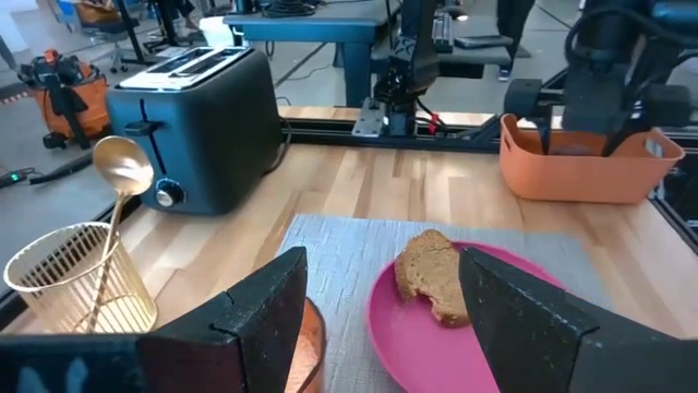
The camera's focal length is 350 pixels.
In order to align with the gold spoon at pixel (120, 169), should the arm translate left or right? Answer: left
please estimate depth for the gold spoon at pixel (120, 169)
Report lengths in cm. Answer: about 28.7 cm
